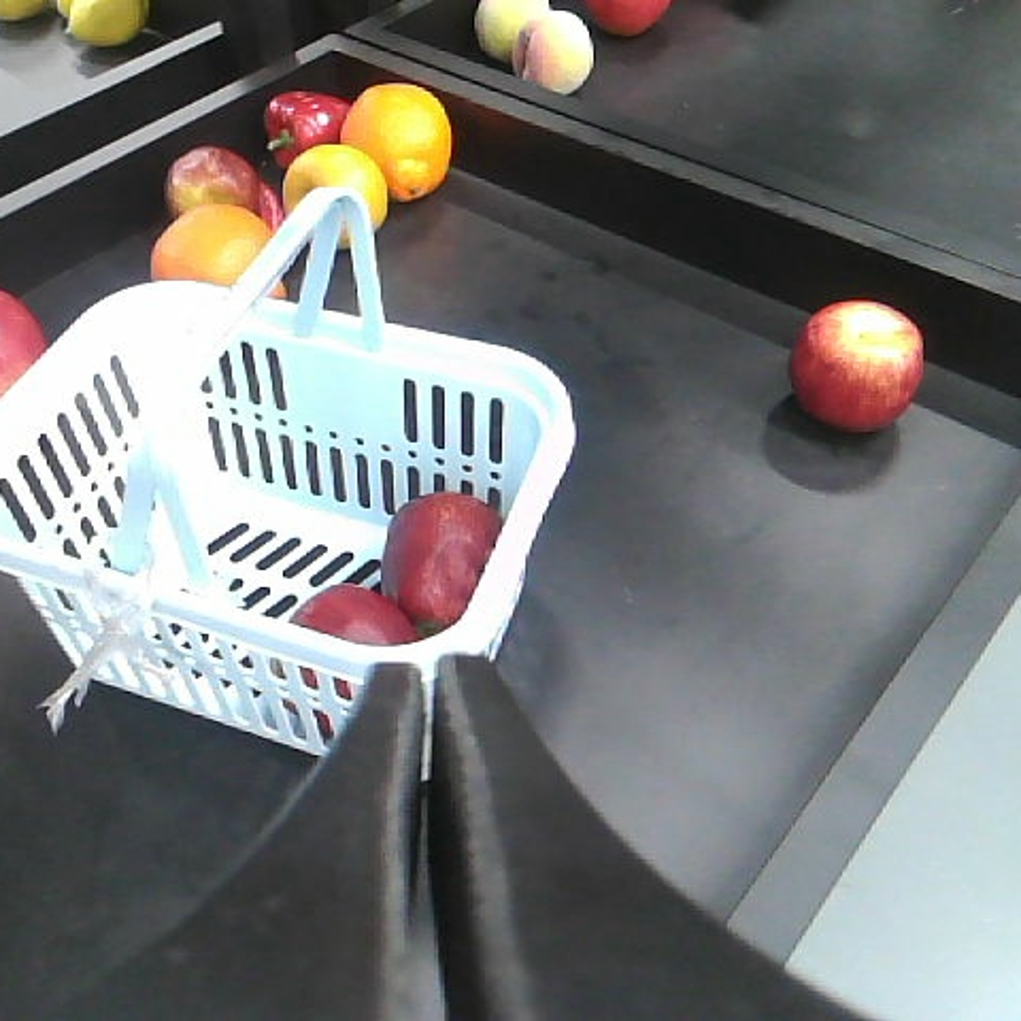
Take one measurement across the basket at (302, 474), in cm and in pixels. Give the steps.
True size ~ 26.1 cm
Endpoints: (46, 619), (519, 353)
Apparent size = sqrt((519 - 46)**2 + (619 - 353)**2) = 543 px
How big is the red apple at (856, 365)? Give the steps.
True size ~ 8.1 cm
Endpoints: (856, 300), (856, 430)
Apparent size = 430 - 300 = 130 px
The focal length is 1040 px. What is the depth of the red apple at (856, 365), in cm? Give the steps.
Distance from the camera = focal length * true size / apparent size = 1040 * 8.1 / 130 = 64.8 cm
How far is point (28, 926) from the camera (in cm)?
49.2
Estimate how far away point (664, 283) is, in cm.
81.0
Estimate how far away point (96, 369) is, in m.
0.56
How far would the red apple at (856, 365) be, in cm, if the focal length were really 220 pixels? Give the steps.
Distance from the camera = focal length * true size / apparent size = 220 * 8.1 / 130 = 13.7 cm
